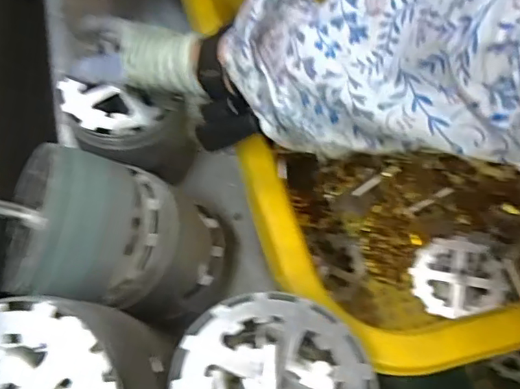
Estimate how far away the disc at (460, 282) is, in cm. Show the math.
Endpoints: (409, 276), (509, 276)
Actual span ≈ 14.7 cm
Span in the image = 509 − 409 = 100 px
Focal length ≈ 520 px
Distance from the camera = focal length × actual span / span in the image = 520 × 14.7 / 100 = 76.4 cm
